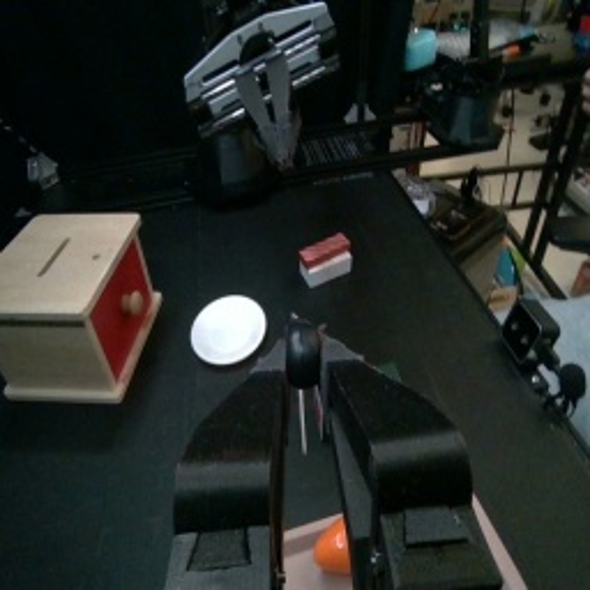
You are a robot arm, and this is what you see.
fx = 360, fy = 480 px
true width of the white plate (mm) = 98
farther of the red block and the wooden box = red block
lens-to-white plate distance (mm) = 475
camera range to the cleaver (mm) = 123
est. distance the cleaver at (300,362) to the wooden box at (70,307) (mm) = 318
